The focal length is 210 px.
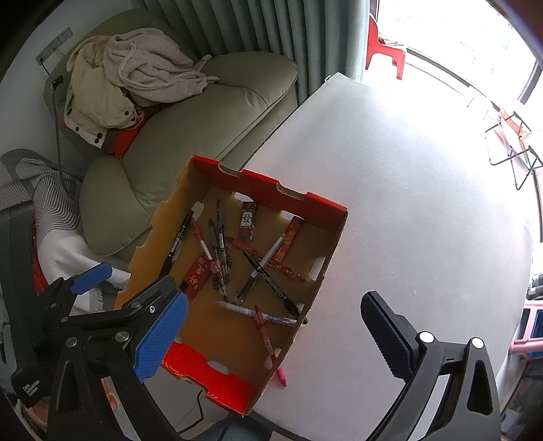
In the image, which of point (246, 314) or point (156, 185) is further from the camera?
point (156, 185)

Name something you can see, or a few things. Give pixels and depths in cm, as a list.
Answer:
- Chinese character (247, 221): 32.9 cm

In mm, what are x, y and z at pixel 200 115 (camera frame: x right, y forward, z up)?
(-227, 565, 368)

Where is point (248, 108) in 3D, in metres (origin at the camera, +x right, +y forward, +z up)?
(-0.073, 0.581, 0.389)

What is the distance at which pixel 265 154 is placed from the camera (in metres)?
0.379

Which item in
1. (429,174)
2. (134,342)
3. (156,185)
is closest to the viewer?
(134,342)

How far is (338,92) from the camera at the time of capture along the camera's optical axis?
415mm

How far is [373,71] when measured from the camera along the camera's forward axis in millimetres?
1184

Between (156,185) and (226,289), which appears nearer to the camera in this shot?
(226,289)

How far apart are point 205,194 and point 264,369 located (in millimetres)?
315

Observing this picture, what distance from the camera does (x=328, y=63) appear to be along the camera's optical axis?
562 millimetres

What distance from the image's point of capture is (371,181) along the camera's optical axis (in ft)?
1.097

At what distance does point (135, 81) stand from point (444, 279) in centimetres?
104.3

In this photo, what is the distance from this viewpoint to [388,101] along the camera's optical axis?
1.276 ft

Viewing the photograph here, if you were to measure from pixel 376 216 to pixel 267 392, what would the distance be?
33.6cm

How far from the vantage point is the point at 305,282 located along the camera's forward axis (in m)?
0.298

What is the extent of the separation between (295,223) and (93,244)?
61.3 cm

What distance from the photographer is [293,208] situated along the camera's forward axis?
0.294 m
